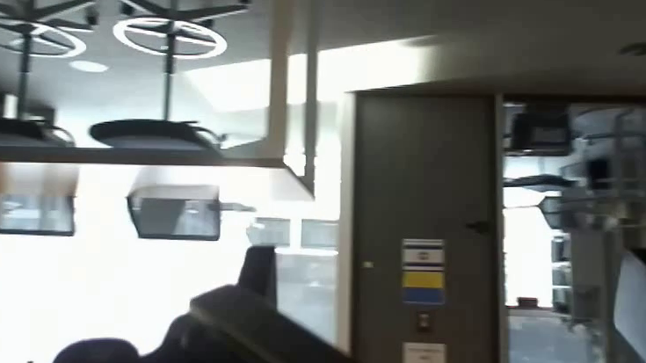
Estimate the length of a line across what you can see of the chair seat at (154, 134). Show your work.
True span ≈ 51.4 cm
Opposite edges: (89, 132), (204, 137)
Span in pixels = √((204 - 89)² + (137 - 132)²) = 115 px
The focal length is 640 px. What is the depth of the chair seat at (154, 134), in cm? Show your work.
Distance = focal length × true span / span in pixels = 640 × 51.4 / 115 = 286.1 cm
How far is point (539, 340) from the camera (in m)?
5.096
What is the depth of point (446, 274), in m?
4.969
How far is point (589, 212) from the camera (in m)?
5.142
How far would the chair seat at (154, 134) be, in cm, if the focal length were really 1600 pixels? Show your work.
Distance = focal length × true span / span in pixels = 1600 × 51.4 / 115 = 715.1 cm
